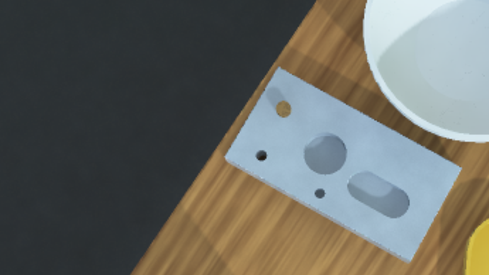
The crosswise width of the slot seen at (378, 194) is 0.9 inches.
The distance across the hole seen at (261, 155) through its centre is 0.3 inches.
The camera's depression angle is 77 deg.
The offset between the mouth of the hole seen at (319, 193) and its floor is 0.3 inches.
